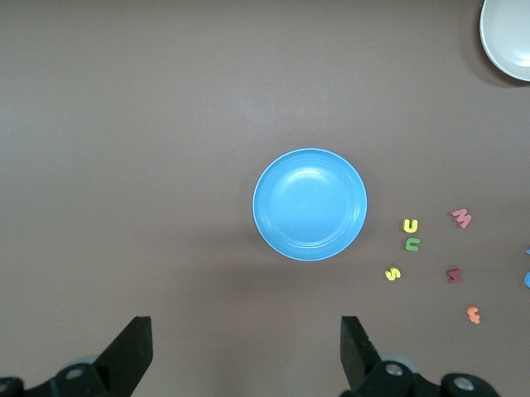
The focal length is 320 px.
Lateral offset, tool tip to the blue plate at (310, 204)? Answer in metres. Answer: 0.085m right
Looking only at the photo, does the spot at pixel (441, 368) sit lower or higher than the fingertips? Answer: lower
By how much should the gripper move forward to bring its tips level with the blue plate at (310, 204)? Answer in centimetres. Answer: about 41.4cm
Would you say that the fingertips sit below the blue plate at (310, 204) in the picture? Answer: yes
